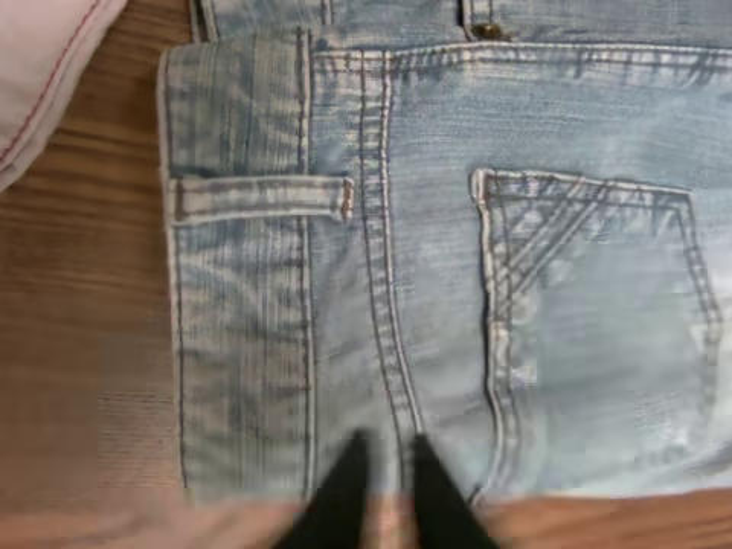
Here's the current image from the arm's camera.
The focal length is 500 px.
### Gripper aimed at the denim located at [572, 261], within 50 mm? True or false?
False

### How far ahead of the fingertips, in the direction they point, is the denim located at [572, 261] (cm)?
13 cm

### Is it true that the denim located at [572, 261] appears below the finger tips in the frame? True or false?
False

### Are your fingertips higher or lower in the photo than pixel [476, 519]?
Higher

